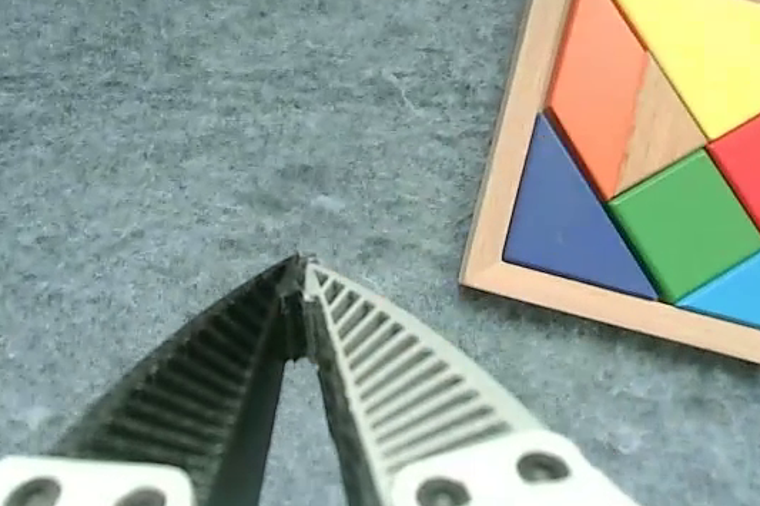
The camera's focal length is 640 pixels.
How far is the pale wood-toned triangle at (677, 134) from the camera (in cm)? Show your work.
Real span ~ 2.2 cm
Opposite edges: (632, 123), (705, 141)
Span in pixels = sqrt((705 - 632)**2 + (141 - 123)**2) = 75 px
Distance from the camera = focal length * real span / span in pixels = 640 * 2.2 / 75 = 18.8 cm
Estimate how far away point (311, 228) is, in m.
0.20
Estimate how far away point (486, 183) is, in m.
0.20
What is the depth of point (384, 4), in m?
0.21
